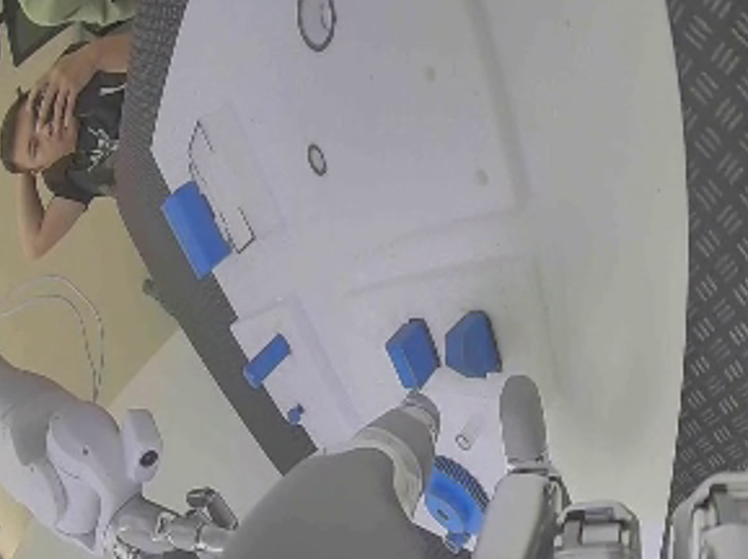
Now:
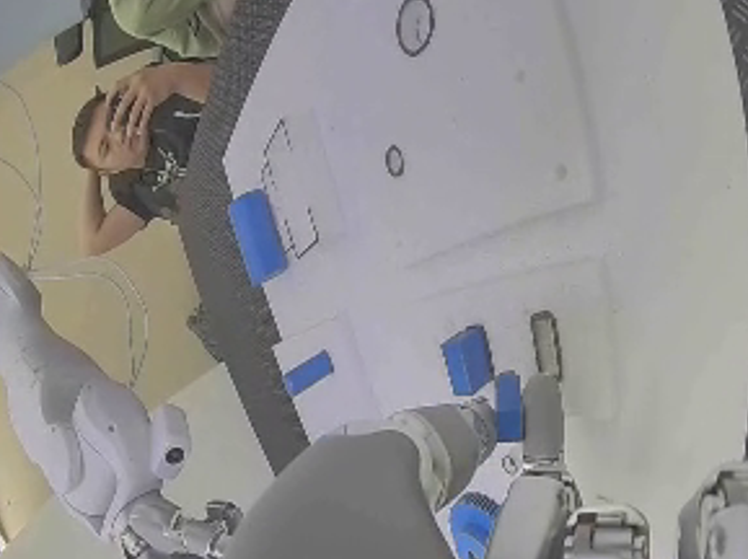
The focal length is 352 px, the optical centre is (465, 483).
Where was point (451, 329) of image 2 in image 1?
[395, 321]
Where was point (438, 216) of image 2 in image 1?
[367, 215]
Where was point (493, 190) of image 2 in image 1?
[416, 192]
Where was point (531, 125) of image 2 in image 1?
[448, 125]
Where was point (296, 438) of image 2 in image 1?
[268, 410]
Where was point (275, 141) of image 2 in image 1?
[196, 141]
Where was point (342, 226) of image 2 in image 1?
[277, 218]
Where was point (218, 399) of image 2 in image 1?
[185, 364]
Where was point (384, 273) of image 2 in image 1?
[324, 264]
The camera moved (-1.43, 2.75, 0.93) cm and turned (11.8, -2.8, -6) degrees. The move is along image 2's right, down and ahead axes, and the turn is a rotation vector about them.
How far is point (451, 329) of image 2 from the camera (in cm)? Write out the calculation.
Match in image 1: (395, 321)
Lens distortion: too large to triangulate
Depth ≈ 16.3 cm
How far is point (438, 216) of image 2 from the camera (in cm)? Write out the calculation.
Match in image 1: (367, 215)
Lens distortion: too large to triangulate
Depth ≈ 13.4 cm
